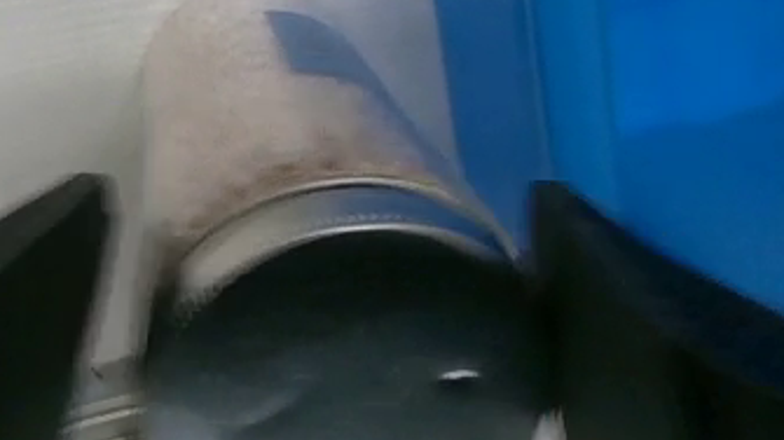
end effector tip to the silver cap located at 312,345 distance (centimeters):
4
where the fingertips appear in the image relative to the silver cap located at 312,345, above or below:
above
